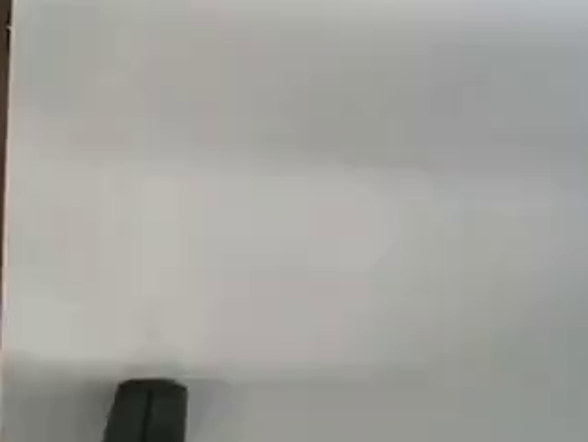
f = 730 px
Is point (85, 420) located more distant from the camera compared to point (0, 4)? no
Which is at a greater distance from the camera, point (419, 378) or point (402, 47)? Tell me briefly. Looks like point (419, 378).
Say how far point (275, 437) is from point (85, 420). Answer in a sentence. The distance is about 4.2 cm.
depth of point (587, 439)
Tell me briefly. 18.3 cm from the camera.
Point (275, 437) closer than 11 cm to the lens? no
